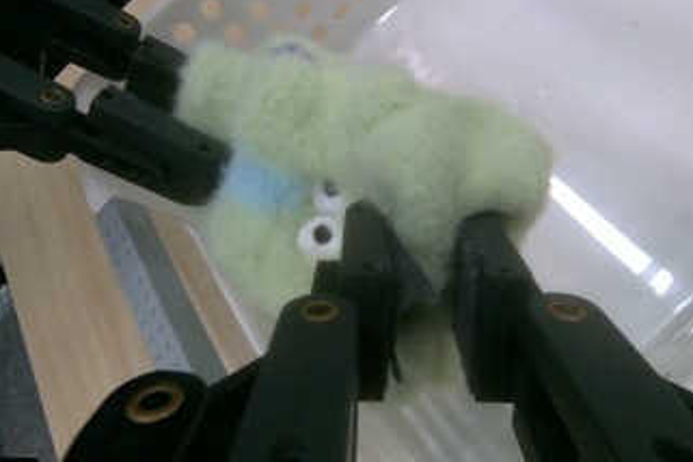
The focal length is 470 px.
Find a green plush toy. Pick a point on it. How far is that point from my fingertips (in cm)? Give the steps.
Where the fingertips would meet: pixel (407, 230), depth ≈ 11.2 cm
Green plush toy: pixel (344, 134), depth ≈ 9.4 cm
Ahead = object depth - fingertip depth = 9.4 - 11.2 = -1.8 cm
Right of the fingertips ≈ -1.4 cm
Down from the fingertips ≈ -2.0 cm
Straight-line distance = √(ahead² + right² + down²) = √((-1.8)² + (-1.4)² + (-2.0)²) = 3.0 cm
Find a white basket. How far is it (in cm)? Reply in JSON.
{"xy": [648, 46], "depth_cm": 18.7}
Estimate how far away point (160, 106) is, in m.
0.145
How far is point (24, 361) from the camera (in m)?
1.145
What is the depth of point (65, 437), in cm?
23.5
